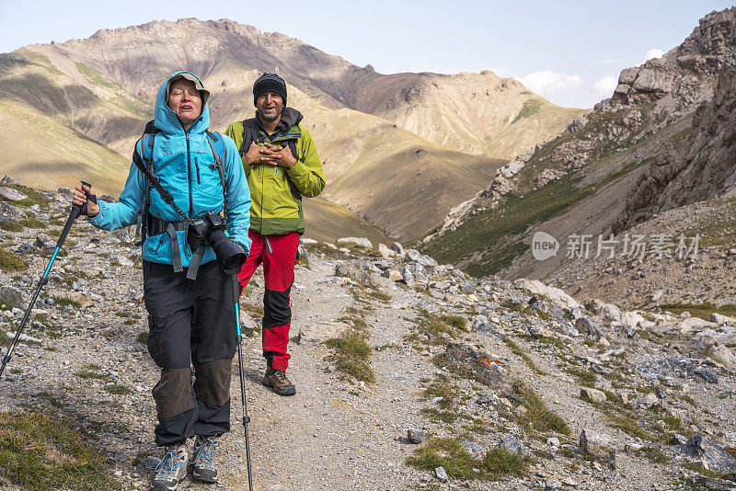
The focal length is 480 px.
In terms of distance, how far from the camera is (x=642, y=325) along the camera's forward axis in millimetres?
24047

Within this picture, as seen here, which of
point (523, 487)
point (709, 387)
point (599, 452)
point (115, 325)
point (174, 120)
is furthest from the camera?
point (709, 387)

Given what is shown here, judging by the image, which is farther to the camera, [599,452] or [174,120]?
[599,452]

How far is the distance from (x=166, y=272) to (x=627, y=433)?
361 inches

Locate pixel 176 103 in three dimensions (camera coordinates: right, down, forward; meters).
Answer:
(-1.98, -1.47, 4.99)

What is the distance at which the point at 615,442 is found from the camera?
29.3 feet

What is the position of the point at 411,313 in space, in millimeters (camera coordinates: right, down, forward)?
(1391, 2153, 15414)

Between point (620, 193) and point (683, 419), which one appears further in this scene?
point (620, 193)

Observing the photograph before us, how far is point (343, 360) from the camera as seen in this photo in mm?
9969

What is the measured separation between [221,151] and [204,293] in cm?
156

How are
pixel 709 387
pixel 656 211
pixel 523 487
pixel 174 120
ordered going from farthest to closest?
pixel 656 211
pixel 709 387
pixel 523 487
pixel 174 120

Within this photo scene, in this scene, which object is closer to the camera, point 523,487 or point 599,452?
point 523,487

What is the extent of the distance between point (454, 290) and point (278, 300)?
13.0 m

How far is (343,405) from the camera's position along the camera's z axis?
8.34m

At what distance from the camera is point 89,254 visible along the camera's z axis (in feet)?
47.5

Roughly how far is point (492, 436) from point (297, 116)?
591 centimetres

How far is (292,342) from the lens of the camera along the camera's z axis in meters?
11.1

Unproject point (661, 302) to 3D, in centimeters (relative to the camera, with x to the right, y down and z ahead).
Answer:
(2009, 393, 3309)

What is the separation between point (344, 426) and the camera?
7598mm

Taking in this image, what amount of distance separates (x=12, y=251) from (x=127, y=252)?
2.97 m

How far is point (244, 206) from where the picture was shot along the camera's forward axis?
5508mm

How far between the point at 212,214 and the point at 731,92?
5717 cm

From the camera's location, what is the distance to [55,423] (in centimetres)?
542
